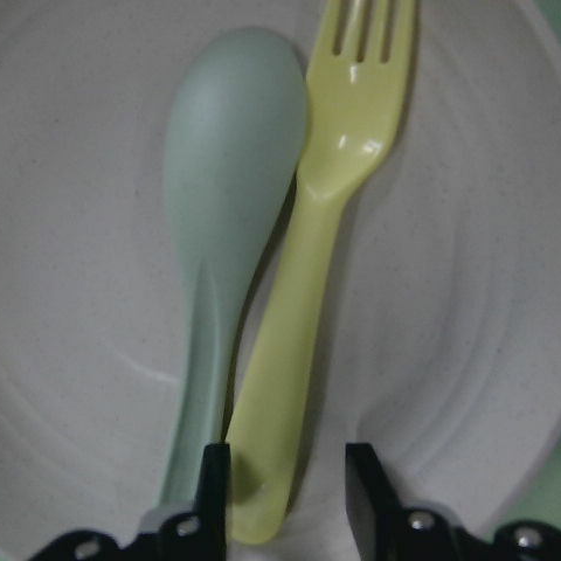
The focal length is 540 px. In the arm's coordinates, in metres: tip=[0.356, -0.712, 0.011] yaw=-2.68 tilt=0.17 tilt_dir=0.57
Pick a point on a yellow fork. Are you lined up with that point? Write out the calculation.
Yellow fork: pixel (321, 270)
Spot straight below the gripper: (288, 477)
Offset right in the picture ~ 0.011 m
Offset up in the picture ~ 0.063 m
Picture right, in the arm's axes = (cos(yaw), sin(yaw)) = (cos(-2.68), sin(-2.68)) = (-0.895, -0.445)
Picture up, in the arm's axes = (-sin(yaw), cos(yaw)) = (0.445, -0.895)
Move = offset right * picture right + offset up * picture up = 0.011 * (-0.895, -0.445) + 0.063 * (0.445, -0.895) = (0.018, -0.061) m
Target = tip + move = (0.356, -0.712) + (0.018, -0.061) = (0.374, -0.773) m
Length of the move = sqrt(0.018**2 + (-0.061)**2) = 0.064 m
Lined up (within 0.02 m)? 0.064 >= 0.02, so no
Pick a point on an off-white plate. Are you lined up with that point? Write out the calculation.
Off-white plate: pixel (22, 292)
Spot straight below the gripper: (288, 477)
Offset right in the picture ~ -0.079 m
Offset up in the picture ~ 0.056 m
Picture right, in the arm's axes = (cos(yaw), sin(yaw)) = (cos(-2.68), sin(-2.68)) = (-0.895, -0.445)
Picture up, in the arm's axes = (-sin(yaw), cos(yaw)) = (0.445, -0.895)
Move = offset right * picture right + offset up * picture up = -0.079 * (-0.895, -0.445) + 0.056 * (0.445, -0.895) = (0.096, -0.015) m
Target = tip + move = (0.356, -0.712) + (0.096, -0.015) = (0.452, -0.727) m
Length of the move = sqrt(0.096**2 + (-0.015)**2) = 0.097 m
Lined up (within 0.02 m)? 0.097 >= 0.02, so no
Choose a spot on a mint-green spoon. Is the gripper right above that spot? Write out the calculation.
Mint-green spoon: pixel (222, 175)
Spot straight below the gripper: (288, 477)
Offset right in the picture ~ -0.012 m
Offset up in the picture ~ 0.088 m
Picture right, in the arm's axes = (cos(yaw), sin(yaw)) = (cos(-2.68), sin(-2.68)) = (-0.895, -0.445)
Picture up, in the arm's axes = (-sin(yaw), cos(yaw)) = (0.445, -0.895)
Move = offset right * picture right + offset up * picture up = -0.012 * (-0.895, -0.445) + 0.088 * (0.445, -0.895) = (0.050, -0.073) m
Target = tip + move = (0.356, -0.712) + (0.050, -0.073) = (0.406, -0.785) m
Length of the move = sqrt(0.050**2 + (-0.073)**2) = 0.088 m
Lined up (within 0.02 m)? 0.088 >= 0.02, so no
